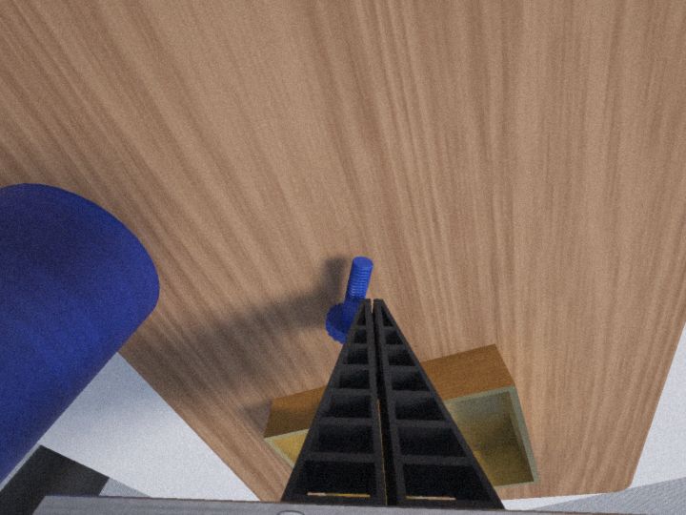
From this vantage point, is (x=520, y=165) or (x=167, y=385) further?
(x=167, y=385)

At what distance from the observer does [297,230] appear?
0.116 metres

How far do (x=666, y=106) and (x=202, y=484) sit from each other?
32.9 centimetres

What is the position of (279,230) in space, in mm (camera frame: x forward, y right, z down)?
(116, -24, -10)

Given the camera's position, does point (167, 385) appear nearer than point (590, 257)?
No

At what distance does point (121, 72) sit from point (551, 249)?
0.511ft

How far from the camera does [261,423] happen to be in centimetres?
18.5

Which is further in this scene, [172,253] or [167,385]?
[167,385]

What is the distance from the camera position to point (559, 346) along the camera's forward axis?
0.139 meters

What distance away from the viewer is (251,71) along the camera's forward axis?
0.294 ft

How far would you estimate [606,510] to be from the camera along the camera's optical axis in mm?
1621

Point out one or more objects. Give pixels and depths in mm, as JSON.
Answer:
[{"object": "bolt", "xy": [352, 301], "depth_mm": 115}]

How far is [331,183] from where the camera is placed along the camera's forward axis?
10.6 cm

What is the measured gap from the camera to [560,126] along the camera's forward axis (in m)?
0.093

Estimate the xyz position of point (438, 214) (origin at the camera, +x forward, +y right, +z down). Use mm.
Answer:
(109, 34, -16)

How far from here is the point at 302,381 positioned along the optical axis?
0.531 ft

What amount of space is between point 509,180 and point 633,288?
74 millimetres

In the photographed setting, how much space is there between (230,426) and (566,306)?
19.4 cm
